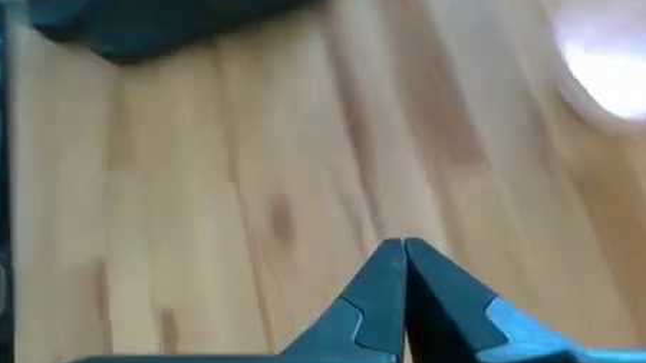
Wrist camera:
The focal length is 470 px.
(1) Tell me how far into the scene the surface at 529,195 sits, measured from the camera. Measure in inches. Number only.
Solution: 11.3
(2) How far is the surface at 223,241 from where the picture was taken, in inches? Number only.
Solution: 14.0
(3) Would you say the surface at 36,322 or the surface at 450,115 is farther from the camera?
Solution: surface at 36,322
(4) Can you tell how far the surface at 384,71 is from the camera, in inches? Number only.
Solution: 13.6
